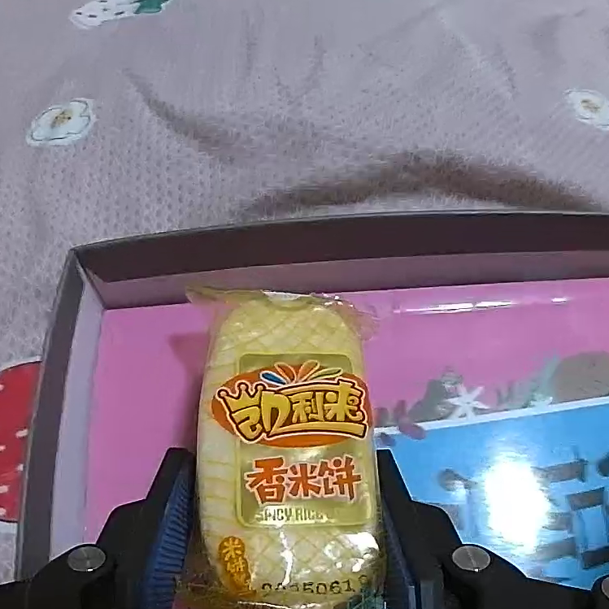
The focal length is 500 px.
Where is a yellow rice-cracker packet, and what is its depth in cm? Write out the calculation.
Location: (287, 449)
Edges: (197, 486), (378, 493)
Span in the image = sqrt((378 - 197)^2 + (493 - 486)^2) = 181 px
Actual span ≈ 3.8 cm
Distance from the camera = focal length * actual span / span in the image = 500 * 3.8 / 181 = 10.5 cm
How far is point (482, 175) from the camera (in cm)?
17.8
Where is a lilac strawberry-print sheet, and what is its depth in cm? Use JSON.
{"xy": [594, 111], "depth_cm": 20.9}
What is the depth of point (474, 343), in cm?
15.3
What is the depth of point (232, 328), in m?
0.122
